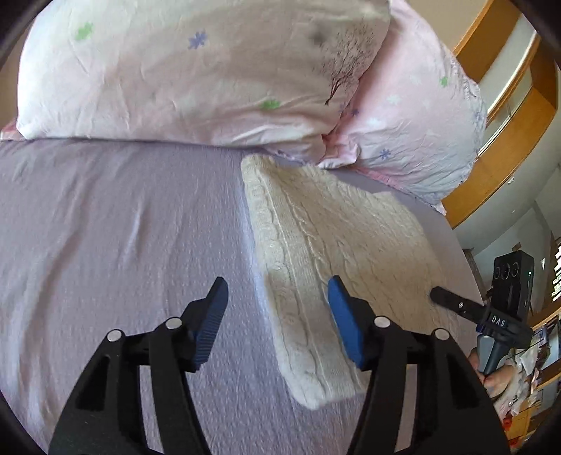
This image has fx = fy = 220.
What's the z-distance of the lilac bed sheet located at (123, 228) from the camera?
147 millimeters

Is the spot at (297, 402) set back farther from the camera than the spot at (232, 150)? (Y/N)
N

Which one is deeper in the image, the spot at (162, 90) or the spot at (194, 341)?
the spot at (162, 90)

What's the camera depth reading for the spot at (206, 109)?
196 millimeters

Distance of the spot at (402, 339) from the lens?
64 millimeters

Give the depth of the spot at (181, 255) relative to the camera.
161 millimeters

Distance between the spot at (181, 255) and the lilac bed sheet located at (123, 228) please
58 millimeters

